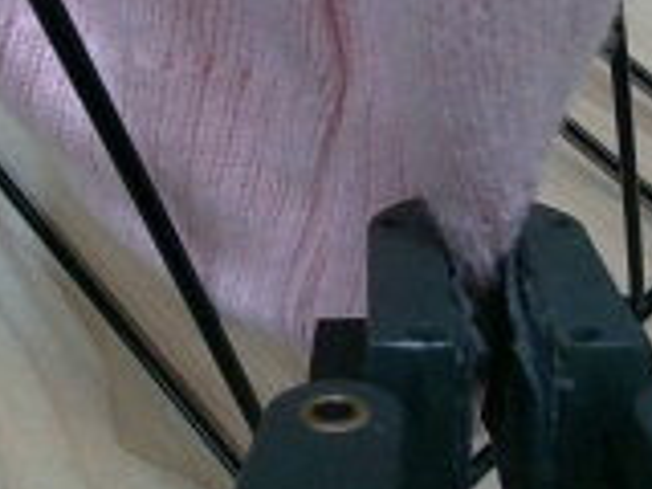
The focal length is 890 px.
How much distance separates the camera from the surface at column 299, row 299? 0.157 m
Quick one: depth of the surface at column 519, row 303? 0.089 m
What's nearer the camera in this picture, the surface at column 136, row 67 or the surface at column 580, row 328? the surface at column 580, row 328
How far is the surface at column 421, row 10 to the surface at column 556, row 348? 0.035 m
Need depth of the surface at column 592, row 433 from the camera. 0.076 m
